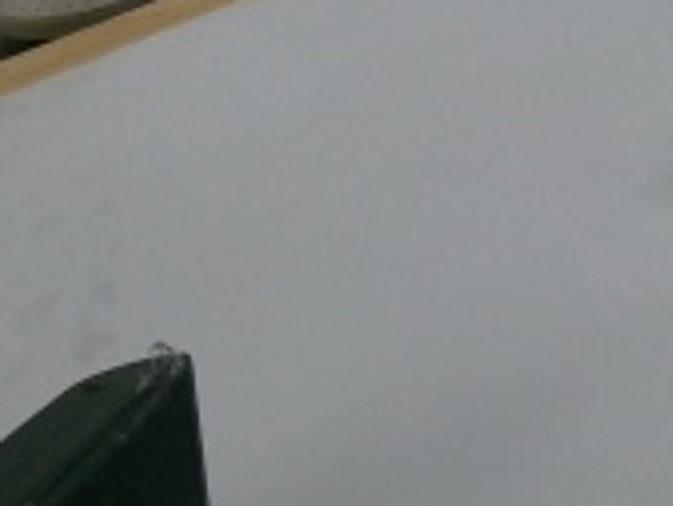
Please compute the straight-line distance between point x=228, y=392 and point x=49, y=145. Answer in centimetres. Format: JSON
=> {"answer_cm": 16.8}
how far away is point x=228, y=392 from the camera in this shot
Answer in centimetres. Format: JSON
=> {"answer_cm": 23.4}
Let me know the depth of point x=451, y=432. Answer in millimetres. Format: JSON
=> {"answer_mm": 203}
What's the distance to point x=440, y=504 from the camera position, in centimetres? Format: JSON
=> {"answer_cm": 18.8}
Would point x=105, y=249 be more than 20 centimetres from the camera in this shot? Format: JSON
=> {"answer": true}
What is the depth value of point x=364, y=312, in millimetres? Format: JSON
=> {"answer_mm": 242}
